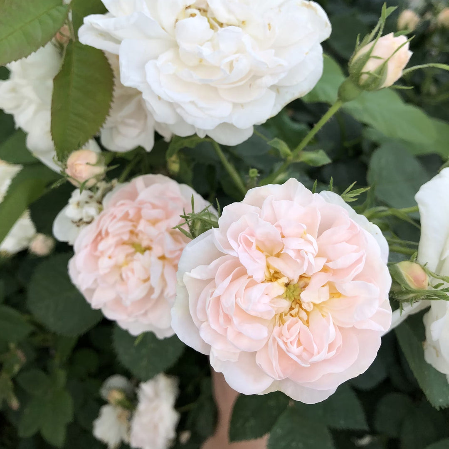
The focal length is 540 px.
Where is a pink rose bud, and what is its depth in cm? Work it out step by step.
Position in the image: (380, 62)
Edges: (356, 80), (408, 41)
Size in pixels = sqrt((408 - 356)^2 + (80 - 41)^2) = 65 px
True size ≈ 2.4 cm
Distance from the camera = focal length * true size / size in pixels = 540 * 2.4 / 65 = 19.9 cm
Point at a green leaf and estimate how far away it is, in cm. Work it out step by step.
Position in the image: (80, 97)
Edges: (62, 160), (91, 47)
Size in pixels = sqrt((91 - 62)^2 + (160 - 47)^2) = 117 px
True size ≈ 4.4 cm
Distance from the camera = focal length * true size / size in pixels = 540 * 4.4 / 117 = 20.3 cm
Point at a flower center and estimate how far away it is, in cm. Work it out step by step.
Position in the image: (297, 301)
Edges: (293, 317), (301, 276)
Size in pixels = sqrt((301 - 293)^2 + (317 - 276)^2) = 42 px
True size ≈ 1.4 cm
Distance from the camera = focal length * true size / size in pixels = 540 * 1.4 / 42 = 18.0 cm
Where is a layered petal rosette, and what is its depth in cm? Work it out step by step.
Position in the image: (285, 293)
Edges: (175, 331), (387, 254)
Size in pixels = sqrt((387 - 175)^2 + (331 - 254)^2) = 226 px
True size ≈ 7.1 cm
Distance from the camera = focal length * true size / size in pixels = 540 * 7.1 / 226 = 17.0 cm
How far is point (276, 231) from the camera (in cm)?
16.6
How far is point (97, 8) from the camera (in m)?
0.202
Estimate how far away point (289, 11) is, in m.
0.189
